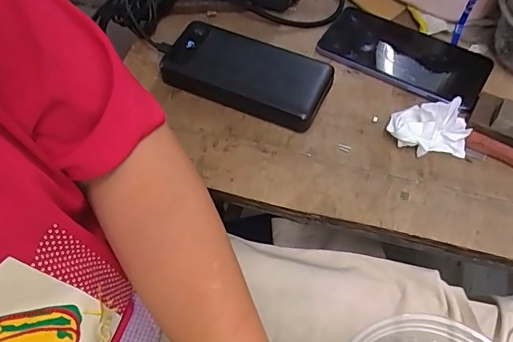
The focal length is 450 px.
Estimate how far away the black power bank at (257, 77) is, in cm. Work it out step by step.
Edges: (171, 45), (323, 100)
Real span ≈ 15.7 cm
Apparent span = sqrt((323 - 171)^2 + (100 - 45)^2) = 162 px
Distance from the camera = focal length * real span / apparent span = 450 * 15.7 / 162 = 43.6 cm
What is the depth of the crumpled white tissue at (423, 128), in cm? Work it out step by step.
Edges: (386, 129), (471, 129)
Real span ≈ 7.5 cm
Apparent span = 471 - 386 = 85 px
Distance from the camera = focal length * real span / apparent span = 450 * 7.5 / 85 = 39.7 cm
